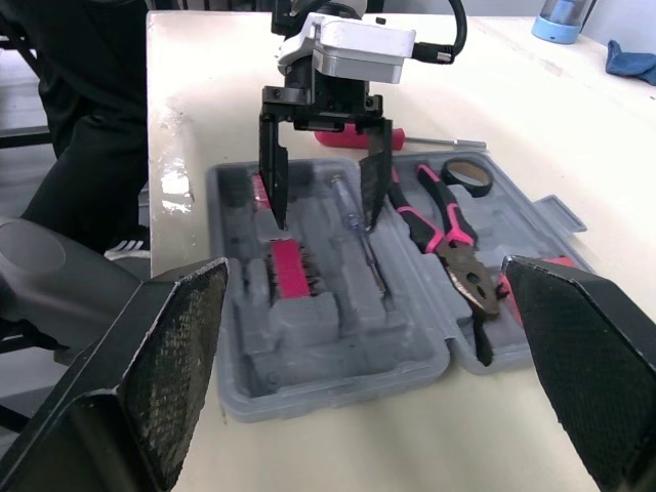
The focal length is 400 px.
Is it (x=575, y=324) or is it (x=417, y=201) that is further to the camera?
(x=417, y=201)

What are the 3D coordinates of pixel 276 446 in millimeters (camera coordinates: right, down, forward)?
(-24, 89, 180)

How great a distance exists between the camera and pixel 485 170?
0.340 meters

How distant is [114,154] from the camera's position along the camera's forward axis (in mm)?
824

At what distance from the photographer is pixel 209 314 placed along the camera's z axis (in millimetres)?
85

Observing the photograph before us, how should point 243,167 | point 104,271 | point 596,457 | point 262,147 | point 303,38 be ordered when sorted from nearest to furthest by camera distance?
point 596,457
point 303,38
point 262,147
point 243,167
point 104,271

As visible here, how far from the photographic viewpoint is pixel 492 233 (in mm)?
289

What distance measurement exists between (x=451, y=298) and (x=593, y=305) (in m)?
0.174

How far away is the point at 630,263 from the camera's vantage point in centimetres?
29.4

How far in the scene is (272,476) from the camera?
17.2 cm

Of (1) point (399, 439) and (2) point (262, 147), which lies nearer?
(1) point (399, 439)

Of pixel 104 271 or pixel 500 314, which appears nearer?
pixel 500 314

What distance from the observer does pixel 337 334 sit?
221 millimetres

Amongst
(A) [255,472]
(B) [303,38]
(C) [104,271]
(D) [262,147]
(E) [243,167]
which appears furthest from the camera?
(C) [104,271]

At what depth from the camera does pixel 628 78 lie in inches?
24.86

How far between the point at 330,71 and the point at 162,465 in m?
0.175

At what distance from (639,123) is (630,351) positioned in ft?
1.938

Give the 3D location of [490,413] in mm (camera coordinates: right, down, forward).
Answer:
(82, 83, 201)

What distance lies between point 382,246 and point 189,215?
13.9 cm

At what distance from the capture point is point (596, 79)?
0.611 m

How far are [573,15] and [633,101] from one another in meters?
0.206

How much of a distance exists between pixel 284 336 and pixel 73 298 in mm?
250

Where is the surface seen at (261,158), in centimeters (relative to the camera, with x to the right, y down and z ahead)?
(-4.3, -5.9, 25.7)
